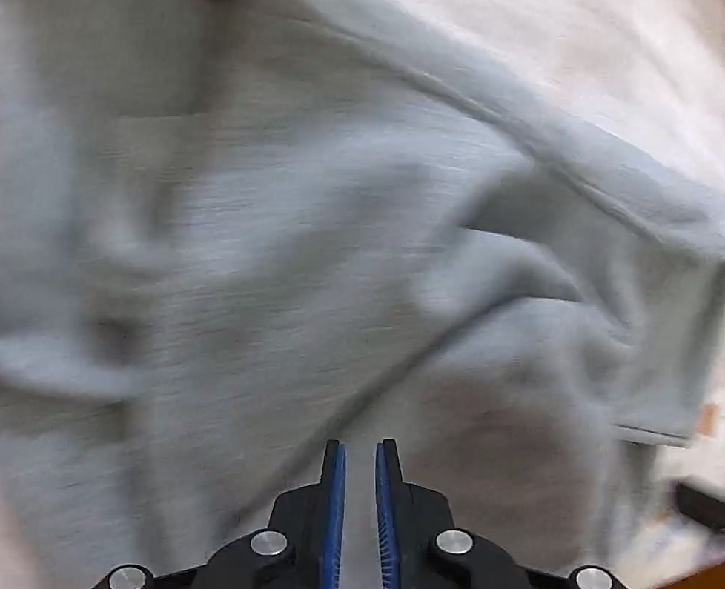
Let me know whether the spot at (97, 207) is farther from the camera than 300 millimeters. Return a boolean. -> false
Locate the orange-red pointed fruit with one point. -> I can't spot any orange-red pointed fruit.
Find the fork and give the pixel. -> I can't find the fork in this picture.
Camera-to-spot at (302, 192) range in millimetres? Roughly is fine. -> 219 millimeters
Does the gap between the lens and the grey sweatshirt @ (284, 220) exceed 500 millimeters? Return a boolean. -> false
